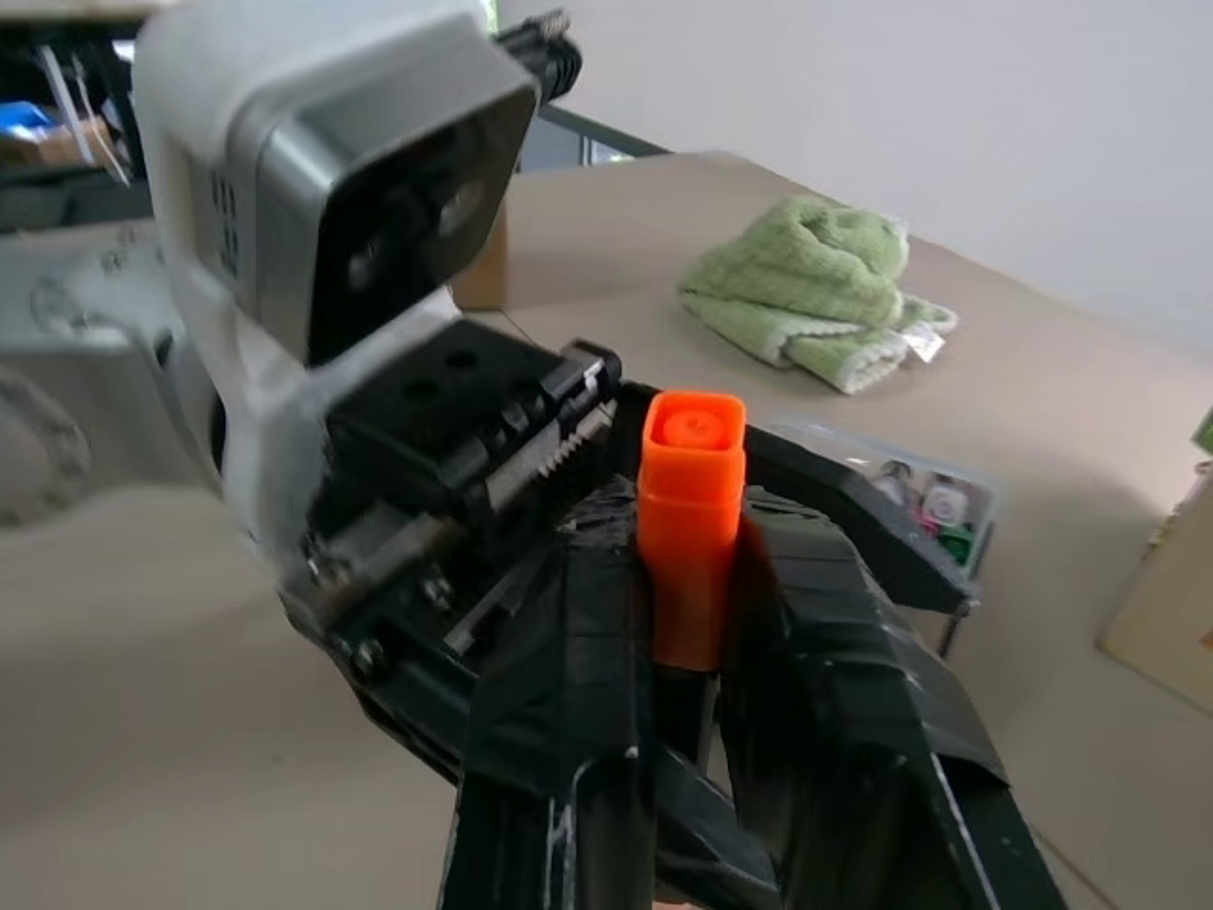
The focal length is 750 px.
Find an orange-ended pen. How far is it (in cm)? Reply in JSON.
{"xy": [687, 531], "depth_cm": 7.8}
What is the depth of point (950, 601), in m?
0.126
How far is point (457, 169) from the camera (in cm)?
10.6
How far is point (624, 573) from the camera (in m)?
0.073
